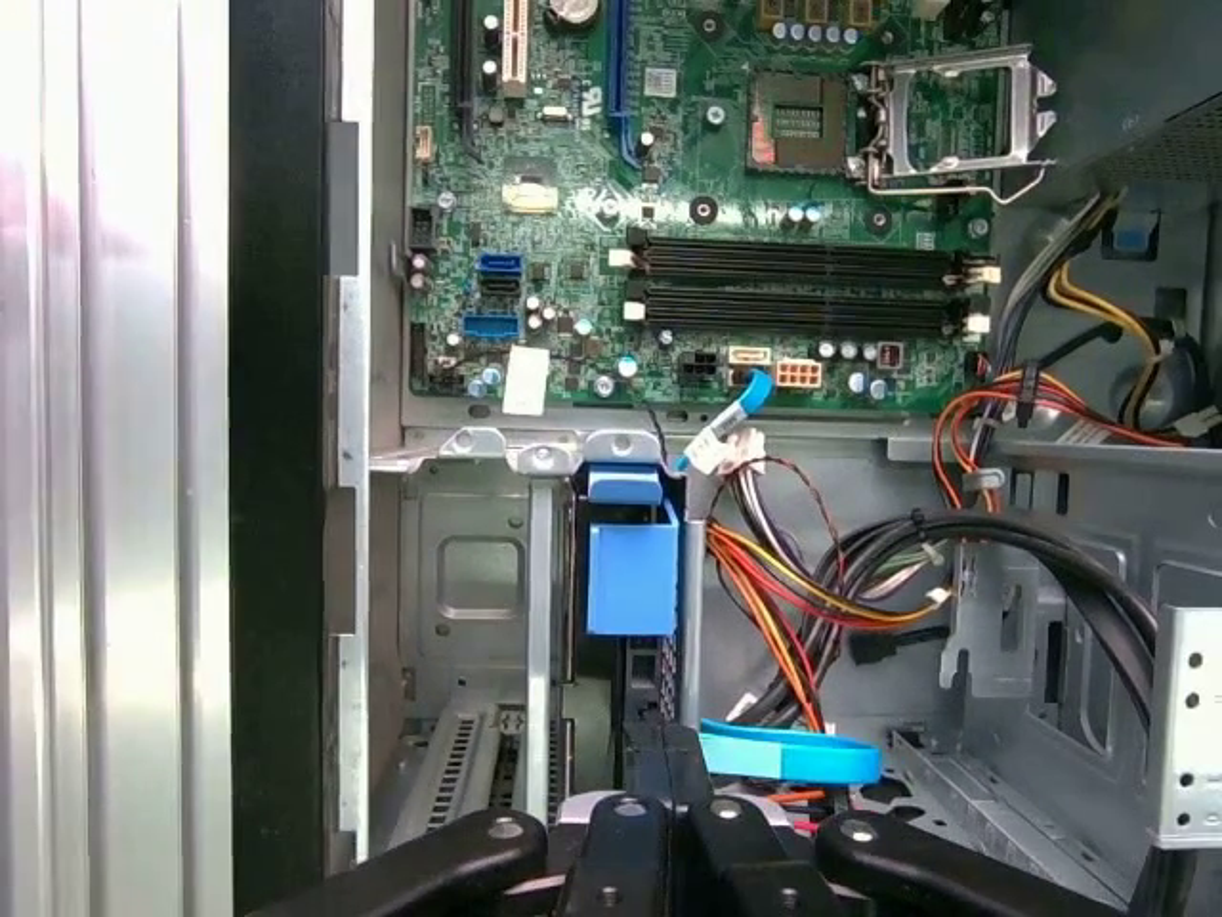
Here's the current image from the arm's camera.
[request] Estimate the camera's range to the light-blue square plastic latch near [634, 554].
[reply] Roughly 0.176 m.
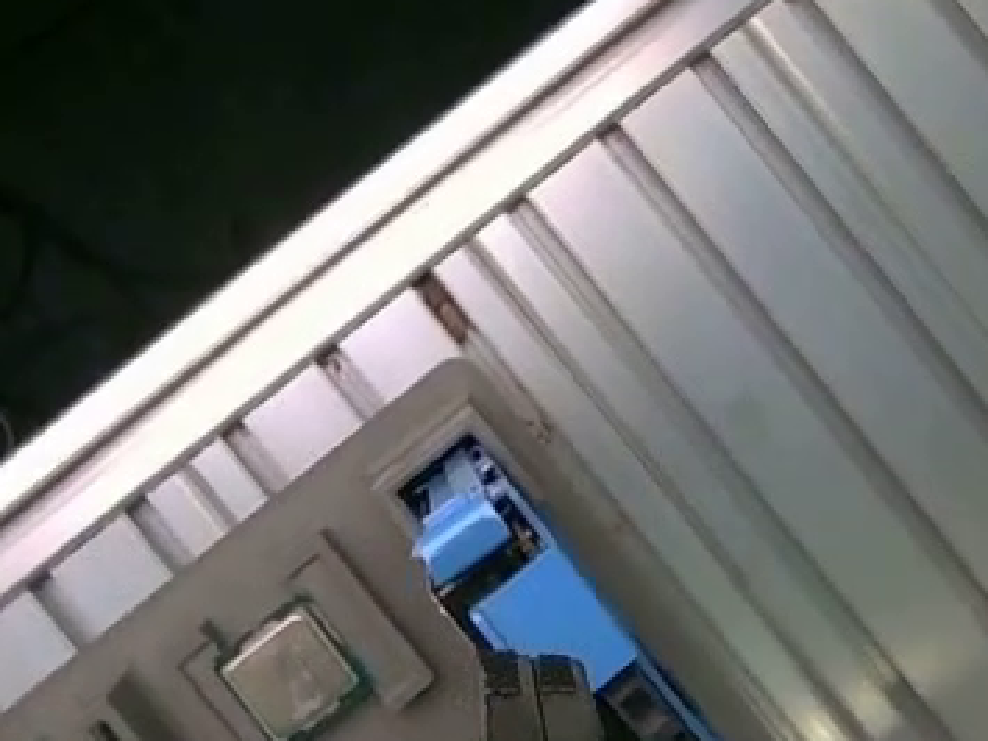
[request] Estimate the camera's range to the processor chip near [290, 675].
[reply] Roughly 0.339 m.
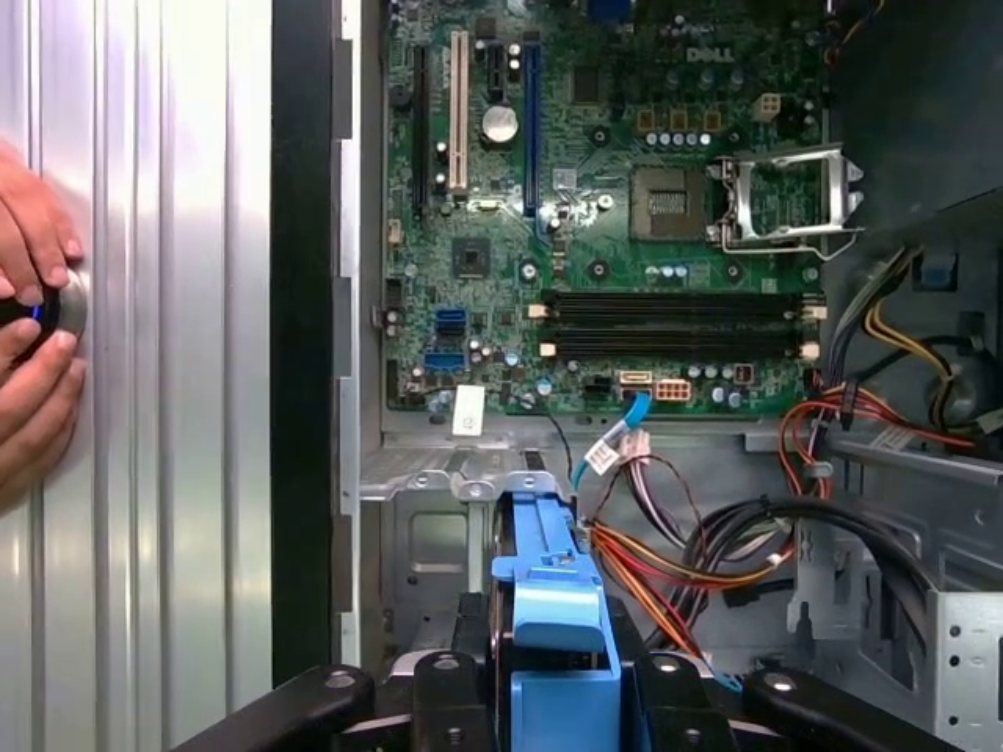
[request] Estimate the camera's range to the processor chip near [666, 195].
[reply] Roughly 0.343 m.
